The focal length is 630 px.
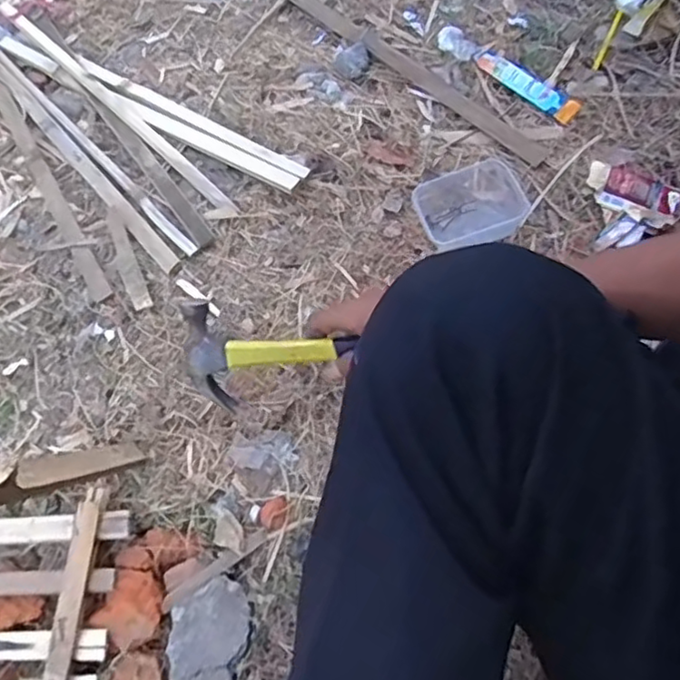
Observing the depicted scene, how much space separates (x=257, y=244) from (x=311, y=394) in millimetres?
178

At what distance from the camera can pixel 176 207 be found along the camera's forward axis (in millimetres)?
687

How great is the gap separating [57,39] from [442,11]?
1.689ft

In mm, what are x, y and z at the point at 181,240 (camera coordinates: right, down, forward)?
(-170, -109, 669)

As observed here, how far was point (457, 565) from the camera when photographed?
1.077 ft

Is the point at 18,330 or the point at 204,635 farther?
the point at 18,330

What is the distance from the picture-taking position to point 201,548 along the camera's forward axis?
0.547 metres

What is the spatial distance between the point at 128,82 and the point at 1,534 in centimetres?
53.4

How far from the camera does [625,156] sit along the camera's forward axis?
694mm

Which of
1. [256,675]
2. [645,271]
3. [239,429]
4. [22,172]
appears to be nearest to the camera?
[645,271]

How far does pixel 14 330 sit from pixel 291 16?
529mm

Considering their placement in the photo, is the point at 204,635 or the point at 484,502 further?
the point at 204,635

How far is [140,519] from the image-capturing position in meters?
0.565

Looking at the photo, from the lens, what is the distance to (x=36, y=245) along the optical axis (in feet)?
2.254

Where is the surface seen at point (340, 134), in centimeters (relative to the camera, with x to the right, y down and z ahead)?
(0.1, -24.4, 72.2)

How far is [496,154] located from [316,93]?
0.232 meters

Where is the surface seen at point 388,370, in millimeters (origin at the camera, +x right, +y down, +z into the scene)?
(25, 15, 329)

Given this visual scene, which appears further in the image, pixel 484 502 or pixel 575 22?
pixel 575 22

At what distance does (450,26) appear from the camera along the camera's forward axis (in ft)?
2.515

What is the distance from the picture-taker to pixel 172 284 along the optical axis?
0.655 m

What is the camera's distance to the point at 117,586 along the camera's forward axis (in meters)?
0.533

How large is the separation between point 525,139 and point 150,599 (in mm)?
608

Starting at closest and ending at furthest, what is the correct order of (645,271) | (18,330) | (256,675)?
(645,271), (256,675), (18,330)
